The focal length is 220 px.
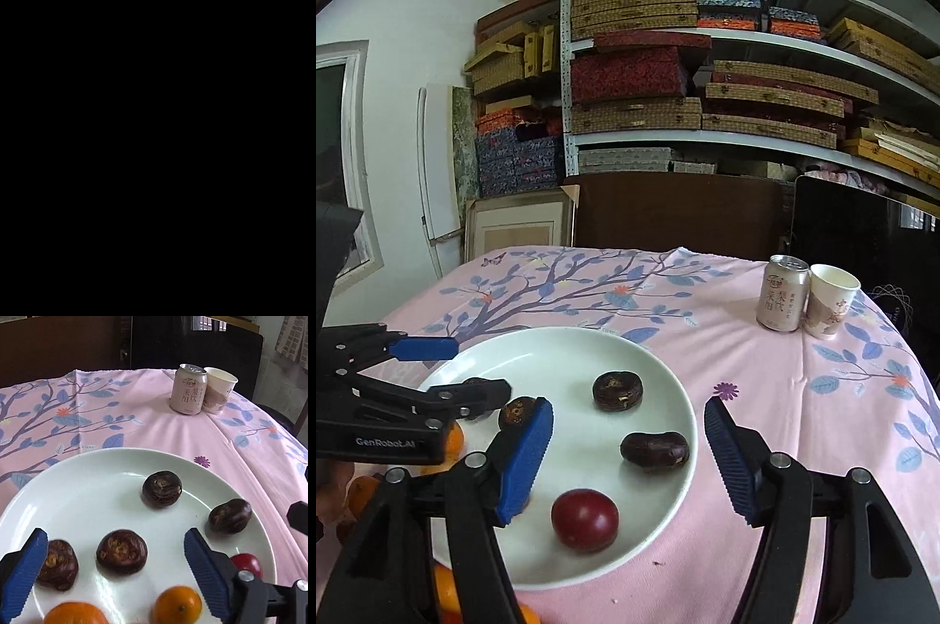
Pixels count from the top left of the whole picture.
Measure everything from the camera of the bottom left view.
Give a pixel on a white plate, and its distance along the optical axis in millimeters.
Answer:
(82, 473), 228 millimeters

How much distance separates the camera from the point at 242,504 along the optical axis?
0.209m

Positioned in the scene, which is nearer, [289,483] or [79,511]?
[79,511]

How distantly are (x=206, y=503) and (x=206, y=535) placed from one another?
1.53 inches

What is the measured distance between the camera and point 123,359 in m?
1.049

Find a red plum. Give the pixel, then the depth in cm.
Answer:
[247,563], 16.1 cm

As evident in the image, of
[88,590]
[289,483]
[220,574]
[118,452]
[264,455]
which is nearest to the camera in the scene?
[220,574]

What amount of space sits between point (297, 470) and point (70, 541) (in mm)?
377

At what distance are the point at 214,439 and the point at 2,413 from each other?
39.5 centimetres

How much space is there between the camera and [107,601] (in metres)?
0.155

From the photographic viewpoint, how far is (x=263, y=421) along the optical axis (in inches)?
17.65

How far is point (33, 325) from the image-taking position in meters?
0.740

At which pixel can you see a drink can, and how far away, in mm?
(187, 393), 396 mm

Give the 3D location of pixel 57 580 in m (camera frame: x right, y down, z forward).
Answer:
(-0.072, 0.086, 0.142)

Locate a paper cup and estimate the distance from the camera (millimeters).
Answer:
[218,391], 408 millimeters

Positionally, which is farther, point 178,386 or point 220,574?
point 178,386

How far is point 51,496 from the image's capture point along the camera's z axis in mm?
201

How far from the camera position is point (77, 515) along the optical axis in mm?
205

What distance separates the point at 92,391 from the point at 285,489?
1.345 feet

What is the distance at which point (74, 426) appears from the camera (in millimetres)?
334

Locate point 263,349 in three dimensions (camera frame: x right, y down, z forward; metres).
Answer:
(0.860, -0.887, 1.316)
